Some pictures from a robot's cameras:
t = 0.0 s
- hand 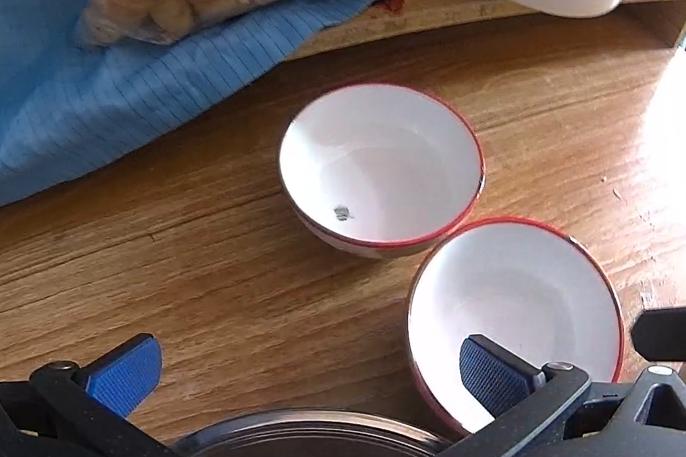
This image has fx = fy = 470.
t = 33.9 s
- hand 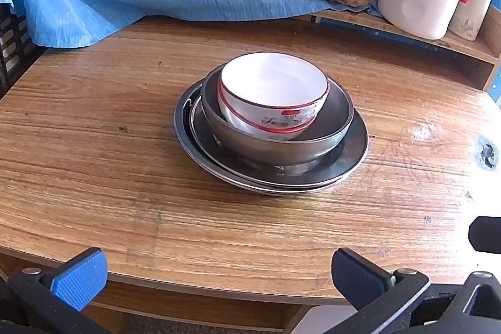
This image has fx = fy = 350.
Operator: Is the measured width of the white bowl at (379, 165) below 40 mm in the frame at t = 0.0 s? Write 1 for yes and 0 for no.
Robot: 0
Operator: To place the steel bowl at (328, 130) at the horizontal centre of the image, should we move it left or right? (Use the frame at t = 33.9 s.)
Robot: left
